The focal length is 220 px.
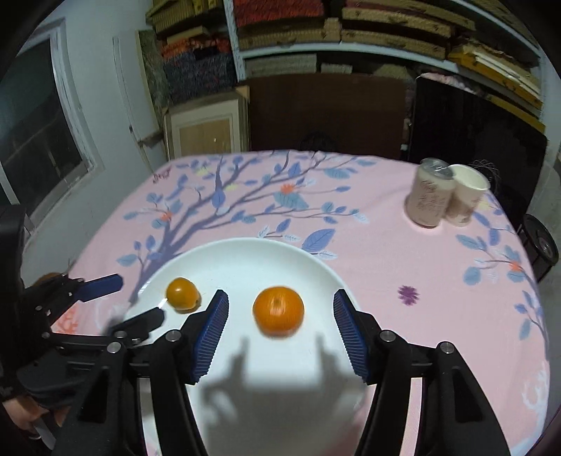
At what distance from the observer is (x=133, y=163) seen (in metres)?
1.11

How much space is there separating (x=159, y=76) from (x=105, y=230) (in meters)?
1.38

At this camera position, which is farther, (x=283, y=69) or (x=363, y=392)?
(x=283, y=69)

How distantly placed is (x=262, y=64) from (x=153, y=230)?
1102 millimetres

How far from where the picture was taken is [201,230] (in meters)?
0.32

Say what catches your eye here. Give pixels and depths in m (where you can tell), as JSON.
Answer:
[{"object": "paper cup", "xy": [466, 198]}, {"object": "mandarin", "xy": [278, 310], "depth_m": 0.181}, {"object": "smooth yellow-orange fruit", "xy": [182, 294], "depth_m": 0.207}, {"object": "white plate", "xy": [245, 256], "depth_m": 0.252}, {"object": "can", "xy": [430, 202], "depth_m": 0.250}]

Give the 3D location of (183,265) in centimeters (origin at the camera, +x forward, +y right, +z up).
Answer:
(24.6, -12.2, -3.2)

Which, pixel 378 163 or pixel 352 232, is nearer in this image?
pixel 352 232

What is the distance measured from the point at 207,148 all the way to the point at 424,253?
1.29 metres

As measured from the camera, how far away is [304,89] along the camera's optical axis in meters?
0.91

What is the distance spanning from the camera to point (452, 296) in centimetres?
19.9

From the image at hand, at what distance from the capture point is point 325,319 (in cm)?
19.9

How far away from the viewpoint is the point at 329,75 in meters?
0.83

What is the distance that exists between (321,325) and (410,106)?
1114mm

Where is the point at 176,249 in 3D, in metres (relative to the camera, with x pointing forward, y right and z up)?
(0.301, -0.161, -0.016)

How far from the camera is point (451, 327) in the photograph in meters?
0.17

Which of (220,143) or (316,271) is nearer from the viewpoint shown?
(316,271)

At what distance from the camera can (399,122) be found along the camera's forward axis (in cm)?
86.7
